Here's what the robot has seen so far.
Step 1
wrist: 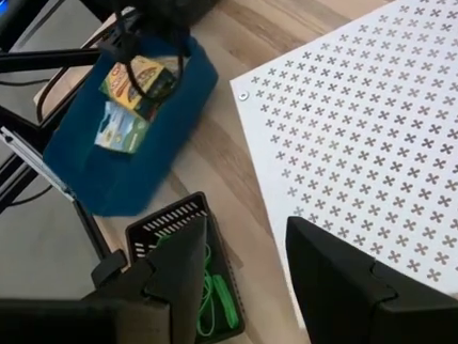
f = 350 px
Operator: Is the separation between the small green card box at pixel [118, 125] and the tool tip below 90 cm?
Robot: yes
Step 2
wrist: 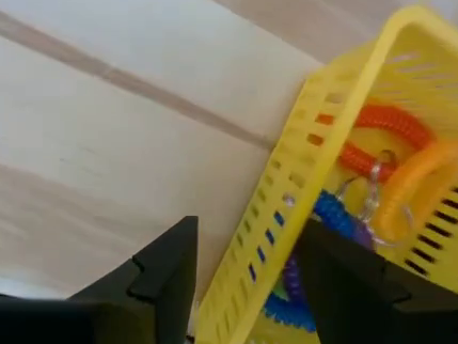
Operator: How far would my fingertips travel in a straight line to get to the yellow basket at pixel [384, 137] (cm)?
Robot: approximately 9.0 cm
